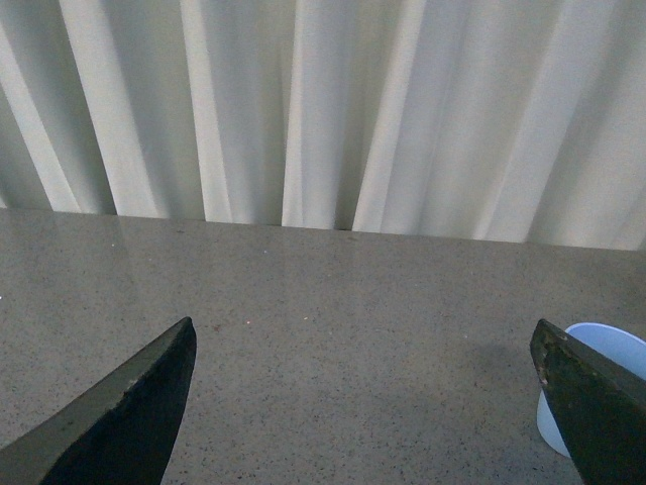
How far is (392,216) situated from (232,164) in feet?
0.87

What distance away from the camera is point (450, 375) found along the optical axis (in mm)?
424

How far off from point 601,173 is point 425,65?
318 millimetres

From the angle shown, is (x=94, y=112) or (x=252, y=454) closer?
(x=252, y=454)

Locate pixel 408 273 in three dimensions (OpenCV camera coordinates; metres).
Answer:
(0.123, 0.035, 0.579)

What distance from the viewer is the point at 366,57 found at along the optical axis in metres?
0.55

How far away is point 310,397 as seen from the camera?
39.6cm

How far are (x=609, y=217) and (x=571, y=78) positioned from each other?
24.0 centimetres

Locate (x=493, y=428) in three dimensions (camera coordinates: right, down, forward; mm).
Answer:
(159, 168, 373)

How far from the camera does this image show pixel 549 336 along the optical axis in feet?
0.31

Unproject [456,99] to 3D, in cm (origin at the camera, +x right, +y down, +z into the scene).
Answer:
(18.7, -20.8, 56.0)

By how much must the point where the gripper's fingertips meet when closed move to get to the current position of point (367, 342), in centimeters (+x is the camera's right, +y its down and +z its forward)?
(4.3, 8.5, 36.0)

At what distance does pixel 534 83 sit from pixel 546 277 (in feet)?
0.89

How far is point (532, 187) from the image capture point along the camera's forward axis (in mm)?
614

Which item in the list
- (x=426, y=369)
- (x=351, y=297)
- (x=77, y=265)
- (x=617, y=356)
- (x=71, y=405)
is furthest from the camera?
(x=77, y=265)

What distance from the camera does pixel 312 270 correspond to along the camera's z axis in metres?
0.58

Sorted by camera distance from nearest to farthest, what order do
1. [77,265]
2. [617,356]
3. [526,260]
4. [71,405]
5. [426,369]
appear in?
[71,405] → [617,356] → [426,369] → [77,265] → [526,260]

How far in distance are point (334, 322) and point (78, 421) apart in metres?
0.43

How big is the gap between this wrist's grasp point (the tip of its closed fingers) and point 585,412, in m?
0.05

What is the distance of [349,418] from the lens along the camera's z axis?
377mm

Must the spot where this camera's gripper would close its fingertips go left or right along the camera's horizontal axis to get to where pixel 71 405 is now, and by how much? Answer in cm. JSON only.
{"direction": "left", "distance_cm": 5.2}

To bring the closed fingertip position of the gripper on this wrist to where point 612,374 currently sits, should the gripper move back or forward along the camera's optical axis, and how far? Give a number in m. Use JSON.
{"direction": "back", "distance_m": 0.023}

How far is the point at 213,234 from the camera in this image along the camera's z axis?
2.142ft

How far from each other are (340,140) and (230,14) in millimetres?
217

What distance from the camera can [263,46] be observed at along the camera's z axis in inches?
21.40

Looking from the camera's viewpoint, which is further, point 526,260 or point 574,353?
point 526,260

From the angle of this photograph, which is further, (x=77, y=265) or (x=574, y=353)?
(x=77, y=265)
